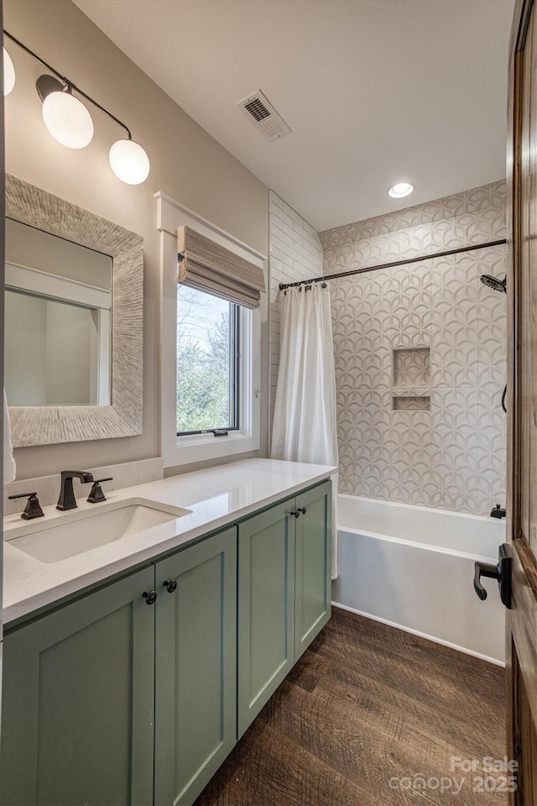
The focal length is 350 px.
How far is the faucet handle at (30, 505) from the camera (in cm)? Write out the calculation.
Endpoints: (21, 493), (30, 520)
Actual size: about 8.4 cm
Size in the image = sqrt((30 - 21)^2 + (520 - 493)^2) = 28 px
Distance from the camera = focal length * actual size / size in the image = 350 * 8.4 / 28 = 105.0 cm
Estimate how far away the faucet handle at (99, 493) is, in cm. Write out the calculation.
Endpoints: (103, 478), (95, 503)
Actual size: about 9.3 cm
Size in the image = sqrt((103 - 95)^2 + (503 - 478)^2) = 26 px
Distance from the camera = focal length * actual size / size in the image = 350 * 9.3 / 26 = 125.2 cm
